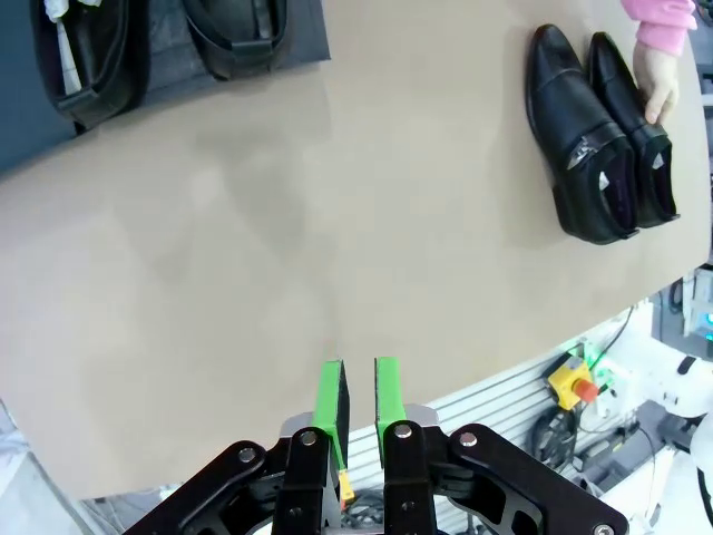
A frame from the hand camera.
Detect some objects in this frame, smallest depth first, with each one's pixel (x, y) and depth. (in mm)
- black leather shoe: [108, 41]; 204 mm
- black leather shoe: [591, 158]; 378 mm
- black leather shoe: [611, 78]; 408 mm

